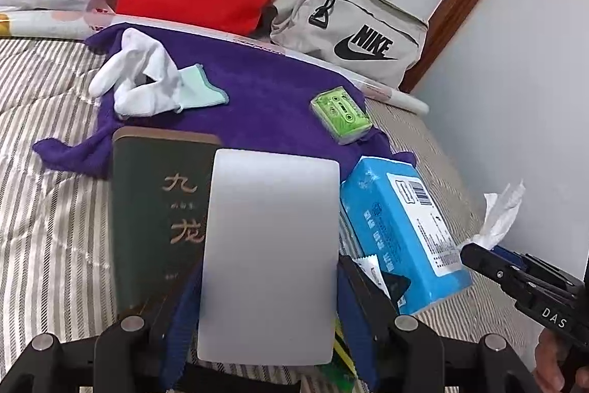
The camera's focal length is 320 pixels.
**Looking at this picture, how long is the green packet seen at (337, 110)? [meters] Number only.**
0.08

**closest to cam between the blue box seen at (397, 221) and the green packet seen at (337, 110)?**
blue box

